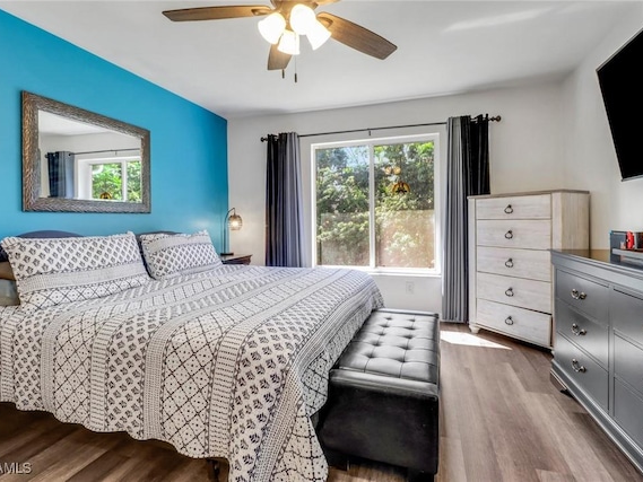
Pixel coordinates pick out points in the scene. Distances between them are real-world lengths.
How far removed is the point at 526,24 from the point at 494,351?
2.48 m

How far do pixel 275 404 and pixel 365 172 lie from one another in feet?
10.8

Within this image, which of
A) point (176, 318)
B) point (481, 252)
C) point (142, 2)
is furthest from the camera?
point (481, 252)

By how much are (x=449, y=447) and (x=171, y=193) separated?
318cm

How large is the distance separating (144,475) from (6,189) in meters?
1.91

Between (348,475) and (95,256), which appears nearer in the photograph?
(348,475)

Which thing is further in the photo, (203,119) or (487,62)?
(203,119)

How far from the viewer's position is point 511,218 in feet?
10.0

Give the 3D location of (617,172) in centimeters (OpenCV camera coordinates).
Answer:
(207, -48, 249)

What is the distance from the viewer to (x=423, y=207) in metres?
3.96

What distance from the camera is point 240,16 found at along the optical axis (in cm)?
170

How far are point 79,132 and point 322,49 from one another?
6.41 feet

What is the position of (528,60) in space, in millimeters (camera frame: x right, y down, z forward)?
(1716, -1504, 2938)

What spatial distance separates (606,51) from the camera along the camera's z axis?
2.59 meters

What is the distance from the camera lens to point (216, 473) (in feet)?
4.83

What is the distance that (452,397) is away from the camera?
221cm

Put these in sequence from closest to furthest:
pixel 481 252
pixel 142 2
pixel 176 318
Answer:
pixel 176 318 → pixel 142 2 → pixel 481 252

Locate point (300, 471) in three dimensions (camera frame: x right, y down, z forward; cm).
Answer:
(-8, 80, 121)

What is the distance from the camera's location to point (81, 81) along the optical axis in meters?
2.59

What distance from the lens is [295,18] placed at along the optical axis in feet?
5.26

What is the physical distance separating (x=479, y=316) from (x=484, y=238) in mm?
750

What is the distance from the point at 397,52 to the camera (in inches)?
109

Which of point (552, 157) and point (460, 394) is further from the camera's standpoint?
point (552, 157)
